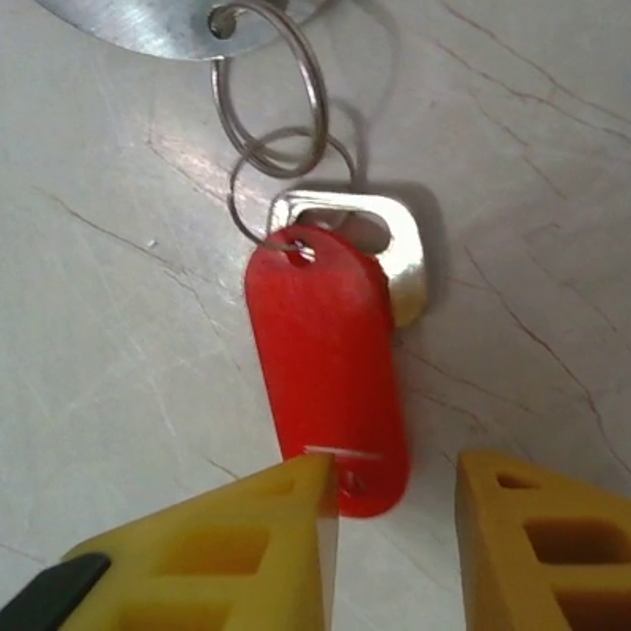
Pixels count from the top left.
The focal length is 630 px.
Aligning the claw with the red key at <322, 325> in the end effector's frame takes 0 in to the left and 1 in up.
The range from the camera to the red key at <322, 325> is 4 in.
